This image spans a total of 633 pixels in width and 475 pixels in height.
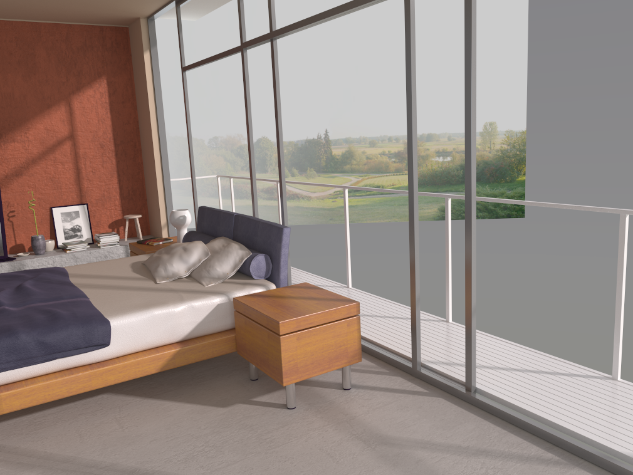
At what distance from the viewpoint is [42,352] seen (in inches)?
122

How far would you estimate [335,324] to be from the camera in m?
3.31

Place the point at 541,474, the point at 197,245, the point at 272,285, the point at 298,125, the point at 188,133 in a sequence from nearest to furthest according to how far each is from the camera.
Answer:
1. the point at 541,474
2. the point at 272,285
3. the point at 197,245
4. the point at 188,133
5. the point at 298,125

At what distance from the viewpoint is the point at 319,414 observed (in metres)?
3.19

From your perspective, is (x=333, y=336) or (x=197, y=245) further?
(x=197, y=245)

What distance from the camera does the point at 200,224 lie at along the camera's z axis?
5.28m

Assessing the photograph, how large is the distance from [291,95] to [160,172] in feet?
55.9

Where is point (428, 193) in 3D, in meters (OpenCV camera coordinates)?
(0.88, -0.34, 4.36)

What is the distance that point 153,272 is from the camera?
4.24m

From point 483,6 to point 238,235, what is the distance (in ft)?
69.2

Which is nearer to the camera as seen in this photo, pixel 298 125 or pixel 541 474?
pixel 541 474

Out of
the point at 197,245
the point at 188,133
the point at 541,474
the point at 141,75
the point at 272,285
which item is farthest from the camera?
the point at 141,75

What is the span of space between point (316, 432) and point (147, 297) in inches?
58.1

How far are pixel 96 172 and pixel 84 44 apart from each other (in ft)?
5.44

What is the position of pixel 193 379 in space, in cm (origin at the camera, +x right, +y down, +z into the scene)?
(-83, 96, 375)

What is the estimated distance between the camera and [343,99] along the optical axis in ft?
76.9

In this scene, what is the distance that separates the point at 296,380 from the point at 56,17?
5.95 m

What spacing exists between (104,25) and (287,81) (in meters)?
16.7

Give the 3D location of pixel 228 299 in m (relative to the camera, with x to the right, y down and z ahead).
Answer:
(-0.59, 0.41, 3.71)

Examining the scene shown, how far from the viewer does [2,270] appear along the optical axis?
6591 mm

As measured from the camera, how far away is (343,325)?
3.35m

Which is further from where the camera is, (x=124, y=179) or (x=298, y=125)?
(x=298, y=125)

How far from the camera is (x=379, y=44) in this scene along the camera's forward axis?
75.0 feet
